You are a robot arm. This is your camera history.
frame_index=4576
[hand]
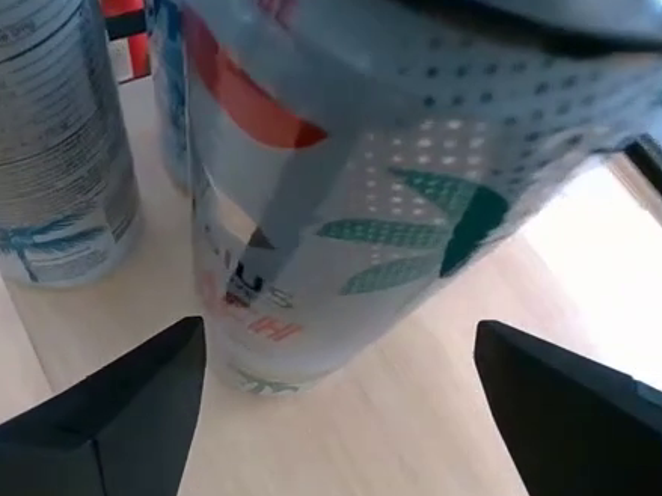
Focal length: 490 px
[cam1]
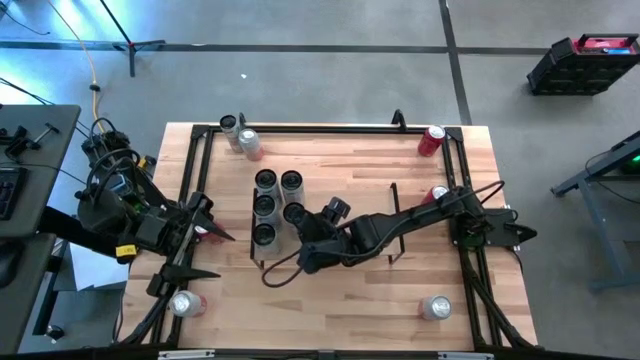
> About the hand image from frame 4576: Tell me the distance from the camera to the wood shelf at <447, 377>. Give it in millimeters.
188
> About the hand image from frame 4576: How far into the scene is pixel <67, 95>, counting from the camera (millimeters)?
99
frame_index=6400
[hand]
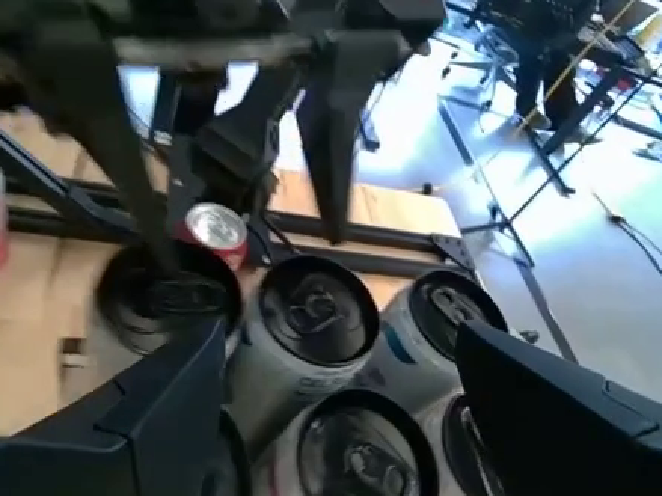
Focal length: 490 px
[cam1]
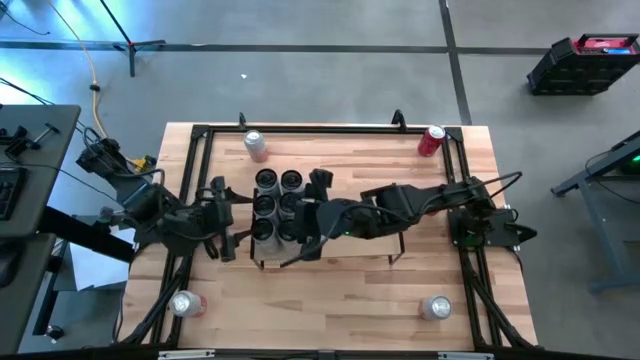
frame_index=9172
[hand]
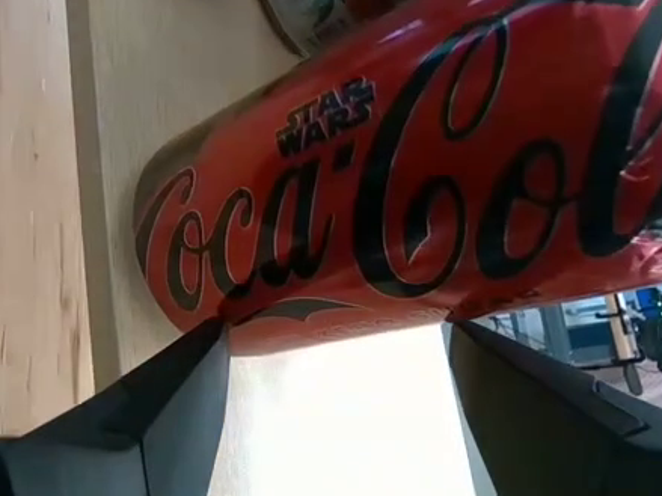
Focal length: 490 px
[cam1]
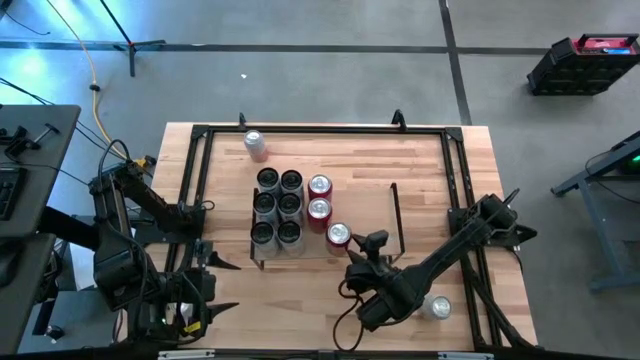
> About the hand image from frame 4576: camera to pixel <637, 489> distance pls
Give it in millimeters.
64
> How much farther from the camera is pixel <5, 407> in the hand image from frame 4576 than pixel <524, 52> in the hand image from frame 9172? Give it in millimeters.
201
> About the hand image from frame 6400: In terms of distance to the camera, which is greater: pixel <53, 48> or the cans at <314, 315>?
cans at <314, 315>
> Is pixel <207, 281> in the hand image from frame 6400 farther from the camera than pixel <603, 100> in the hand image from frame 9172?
Yes.
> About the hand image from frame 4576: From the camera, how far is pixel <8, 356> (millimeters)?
282
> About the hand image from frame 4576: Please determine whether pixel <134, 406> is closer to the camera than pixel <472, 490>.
Yes.
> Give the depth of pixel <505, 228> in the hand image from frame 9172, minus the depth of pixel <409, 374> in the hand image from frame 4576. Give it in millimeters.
-111
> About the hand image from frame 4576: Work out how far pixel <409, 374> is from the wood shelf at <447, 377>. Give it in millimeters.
15
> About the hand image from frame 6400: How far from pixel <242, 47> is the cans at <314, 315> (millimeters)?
106
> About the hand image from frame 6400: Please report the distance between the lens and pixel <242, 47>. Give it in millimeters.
179
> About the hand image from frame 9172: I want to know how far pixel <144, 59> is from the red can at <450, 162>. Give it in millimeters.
105
